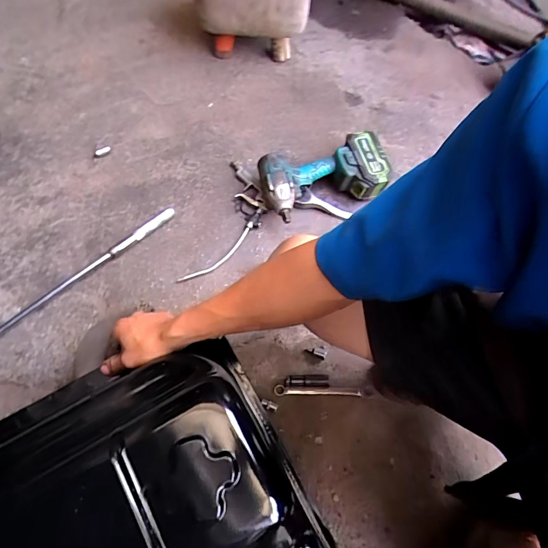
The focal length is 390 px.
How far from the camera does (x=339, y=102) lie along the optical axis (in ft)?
3.056

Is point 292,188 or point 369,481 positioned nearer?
point 369,481

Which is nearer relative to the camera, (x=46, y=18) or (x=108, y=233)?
(x=108, y=233)

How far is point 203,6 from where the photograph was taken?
85.5 centimetres

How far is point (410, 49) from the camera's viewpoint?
1.013 m

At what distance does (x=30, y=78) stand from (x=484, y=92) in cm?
114.6

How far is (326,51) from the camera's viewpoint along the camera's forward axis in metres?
1.002

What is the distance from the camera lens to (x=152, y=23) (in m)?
1.051

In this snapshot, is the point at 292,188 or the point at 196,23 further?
the point at 196,23

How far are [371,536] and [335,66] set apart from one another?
3.334 feet

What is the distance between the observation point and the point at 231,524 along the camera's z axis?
0.352 metres

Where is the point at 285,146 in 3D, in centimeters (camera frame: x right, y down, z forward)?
(2.6, -29.2, 88.7)

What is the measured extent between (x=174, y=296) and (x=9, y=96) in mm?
678

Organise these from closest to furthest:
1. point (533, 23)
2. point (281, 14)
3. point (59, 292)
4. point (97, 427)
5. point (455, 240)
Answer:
1. point (455, 240)
2. point (97, 427)
3. point (59, 292)
4. point (281, 14)
5. point (533, 23)

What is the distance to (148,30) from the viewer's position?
1024 mm

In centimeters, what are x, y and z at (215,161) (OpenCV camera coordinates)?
(-13.0, -25.0, 86.1)

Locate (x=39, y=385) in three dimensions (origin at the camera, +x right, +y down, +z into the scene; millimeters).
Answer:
(-416, 198, 686)

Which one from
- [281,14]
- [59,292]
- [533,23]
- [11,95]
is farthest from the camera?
[533,23]

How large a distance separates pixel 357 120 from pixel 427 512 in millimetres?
812

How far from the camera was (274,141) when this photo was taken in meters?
0.899

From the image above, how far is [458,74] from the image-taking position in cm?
100.0

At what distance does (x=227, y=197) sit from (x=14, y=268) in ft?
1.413

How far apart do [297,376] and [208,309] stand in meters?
0.331
